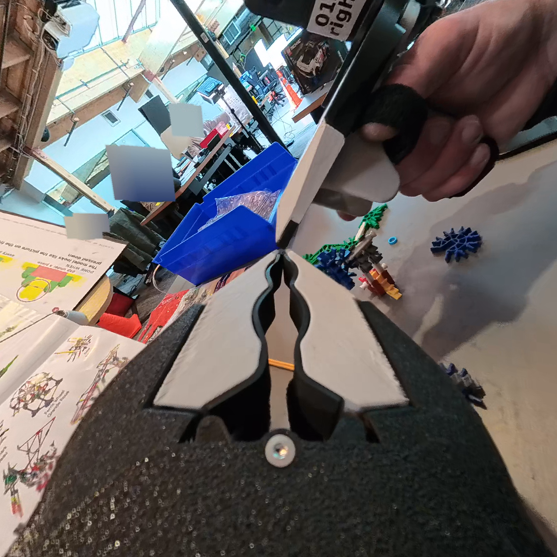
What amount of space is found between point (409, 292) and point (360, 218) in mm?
154

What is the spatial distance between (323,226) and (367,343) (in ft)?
1.148

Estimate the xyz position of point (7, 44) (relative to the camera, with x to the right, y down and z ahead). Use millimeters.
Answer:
(-3855, -3346, 3938)

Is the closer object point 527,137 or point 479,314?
point 479,314

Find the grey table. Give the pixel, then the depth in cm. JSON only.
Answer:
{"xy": [517, 306], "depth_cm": 17.6}

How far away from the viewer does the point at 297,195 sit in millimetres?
145

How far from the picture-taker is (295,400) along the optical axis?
242 mm

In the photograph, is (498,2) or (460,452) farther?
(498,2)

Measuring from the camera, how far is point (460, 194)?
0.610ft

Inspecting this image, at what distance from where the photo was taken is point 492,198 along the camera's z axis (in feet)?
0.796

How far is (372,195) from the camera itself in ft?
0.501

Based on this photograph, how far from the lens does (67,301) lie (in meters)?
0.294

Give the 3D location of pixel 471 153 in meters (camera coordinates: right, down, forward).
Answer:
(0.121, -0.079, 0.163)

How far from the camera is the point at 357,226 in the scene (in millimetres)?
354

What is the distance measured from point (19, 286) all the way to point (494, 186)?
501 mm

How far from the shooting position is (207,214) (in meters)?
0.694

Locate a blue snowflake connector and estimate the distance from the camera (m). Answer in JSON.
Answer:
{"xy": [456, 243], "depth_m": 0.230}

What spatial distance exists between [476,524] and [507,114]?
0.213 meters
